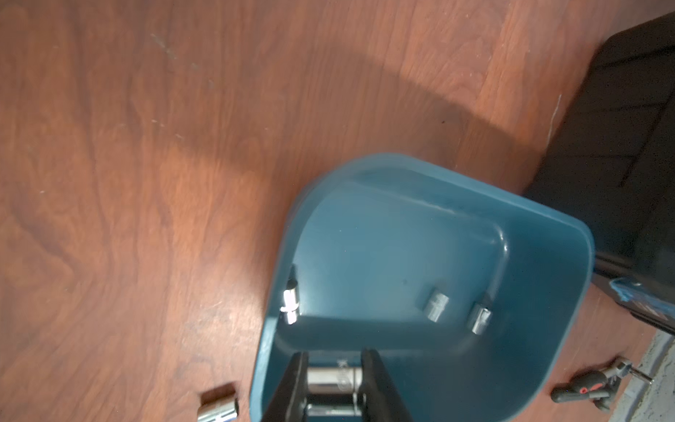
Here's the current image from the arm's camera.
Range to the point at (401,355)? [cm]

Approximately 22.4 centimetres.

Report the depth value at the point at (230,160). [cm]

Approximately 15.0 centimetres.

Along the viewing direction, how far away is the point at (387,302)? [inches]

Approximately 8.3 inches.

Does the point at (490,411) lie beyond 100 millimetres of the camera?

Yep.

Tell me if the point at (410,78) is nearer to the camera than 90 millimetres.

Nope.

